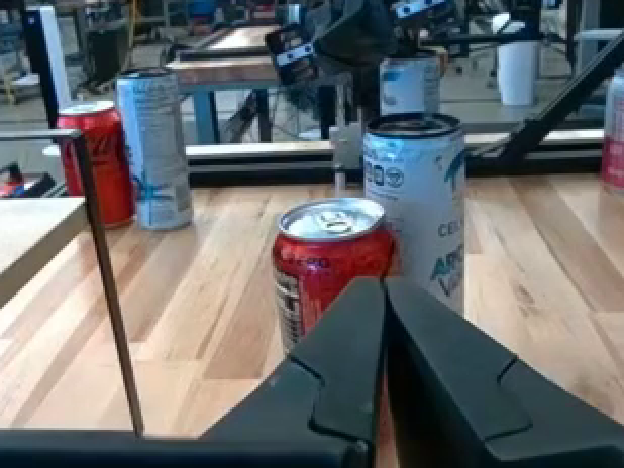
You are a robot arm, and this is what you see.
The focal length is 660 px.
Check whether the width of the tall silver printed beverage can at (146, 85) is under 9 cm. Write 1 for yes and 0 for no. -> 1
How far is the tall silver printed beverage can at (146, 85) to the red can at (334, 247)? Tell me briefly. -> About 38.6 cm, straight-line.
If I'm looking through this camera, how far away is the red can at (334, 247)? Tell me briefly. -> About 30.3 cm.
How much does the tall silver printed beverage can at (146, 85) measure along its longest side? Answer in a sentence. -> I'd say 15.7 cm.
